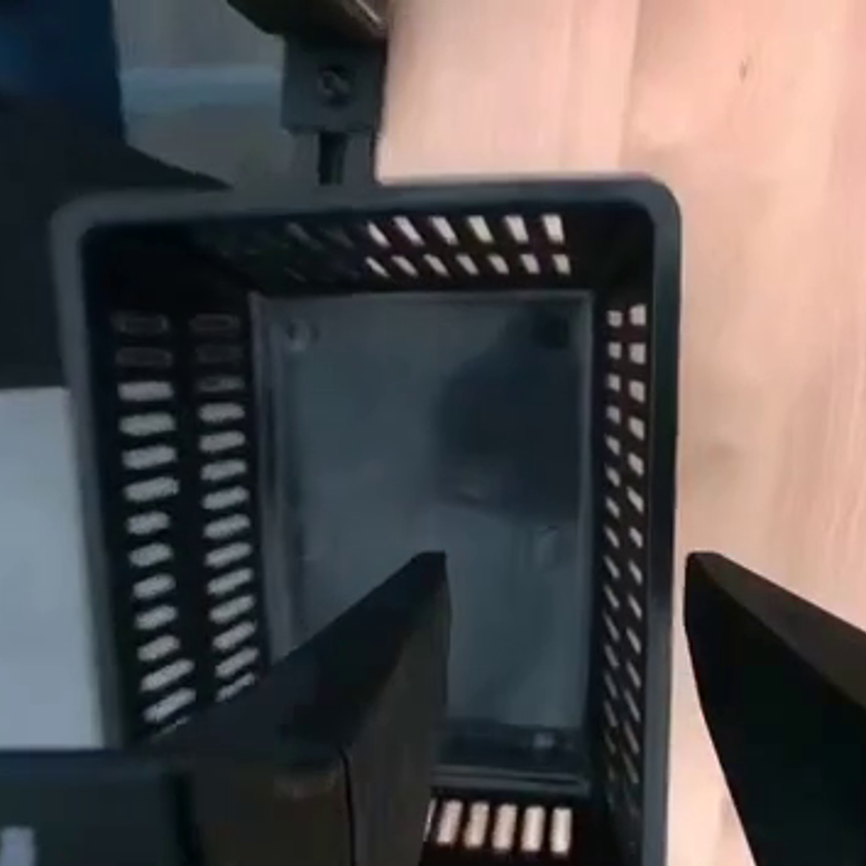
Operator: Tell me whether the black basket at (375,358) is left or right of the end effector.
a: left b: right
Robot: a
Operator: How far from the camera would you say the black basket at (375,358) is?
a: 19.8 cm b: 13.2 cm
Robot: a
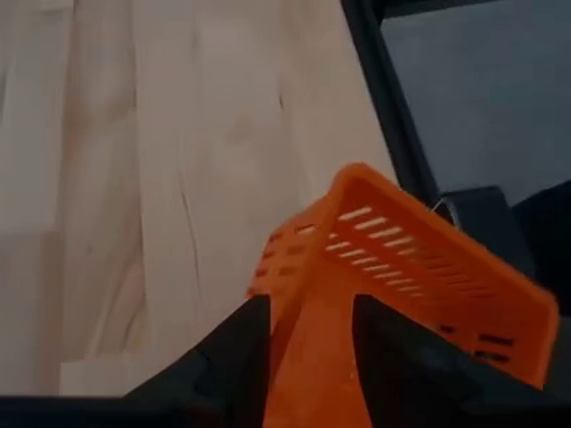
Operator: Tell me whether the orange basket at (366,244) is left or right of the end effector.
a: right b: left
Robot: a
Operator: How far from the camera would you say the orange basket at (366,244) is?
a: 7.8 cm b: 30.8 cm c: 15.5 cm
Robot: c
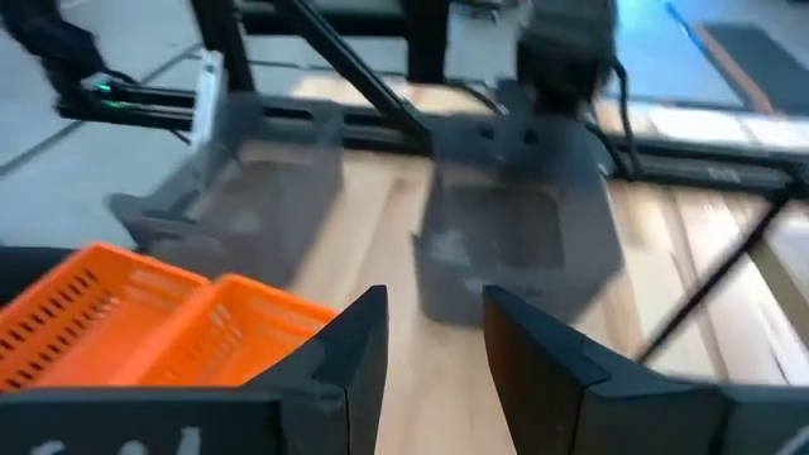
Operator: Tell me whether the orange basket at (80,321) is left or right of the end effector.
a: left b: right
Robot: a
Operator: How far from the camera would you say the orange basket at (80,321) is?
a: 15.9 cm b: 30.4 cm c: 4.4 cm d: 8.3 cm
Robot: b
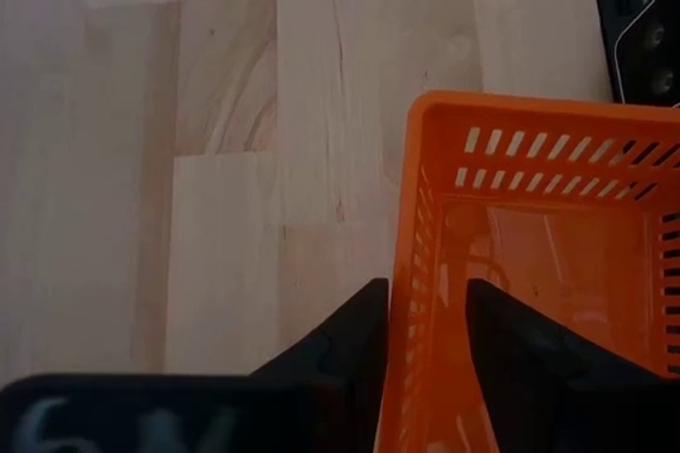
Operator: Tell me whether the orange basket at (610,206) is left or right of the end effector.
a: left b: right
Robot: b
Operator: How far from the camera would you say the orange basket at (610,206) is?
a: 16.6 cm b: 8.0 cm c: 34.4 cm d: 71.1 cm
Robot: a
